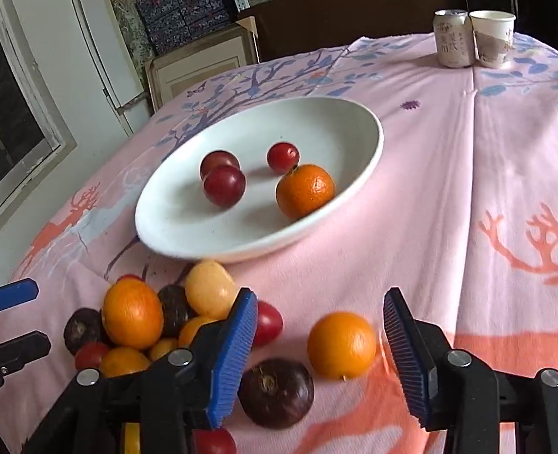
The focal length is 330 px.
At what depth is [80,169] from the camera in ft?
4.228

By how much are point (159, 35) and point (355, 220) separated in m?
1.744

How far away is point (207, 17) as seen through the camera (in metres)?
1.328

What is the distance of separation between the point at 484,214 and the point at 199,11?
5.323 feet

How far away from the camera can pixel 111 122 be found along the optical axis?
1.420m

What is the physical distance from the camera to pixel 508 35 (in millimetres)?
324

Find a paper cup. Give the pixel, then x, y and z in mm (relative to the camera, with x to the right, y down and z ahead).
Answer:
[492, 38], at (302, -276, 337)

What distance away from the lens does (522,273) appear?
15.8cm

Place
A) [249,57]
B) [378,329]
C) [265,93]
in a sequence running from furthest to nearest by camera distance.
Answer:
1. [249,57]
2. [265,93]
3. [378,329]

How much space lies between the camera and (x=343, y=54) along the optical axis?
1.930ft

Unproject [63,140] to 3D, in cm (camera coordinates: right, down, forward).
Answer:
(-103.9, -38.5, 125.5)

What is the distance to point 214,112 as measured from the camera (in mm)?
576

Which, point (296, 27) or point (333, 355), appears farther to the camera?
point (296, 27)

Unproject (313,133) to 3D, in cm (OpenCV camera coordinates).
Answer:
(3.8, -10.6, 35.8)

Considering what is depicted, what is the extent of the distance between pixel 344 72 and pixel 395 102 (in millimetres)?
181

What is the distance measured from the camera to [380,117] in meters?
0.357

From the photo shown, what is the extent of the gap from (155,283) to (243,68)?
0.660 meters

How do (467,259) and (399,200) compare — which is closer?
(467,259)

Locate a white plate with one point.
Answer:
[351,176]

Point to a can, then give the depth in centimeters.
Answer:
(452,38), 37.9 centimeters

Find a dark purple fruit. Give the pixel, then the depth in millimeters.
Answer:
(276, 392), 152 millimeters
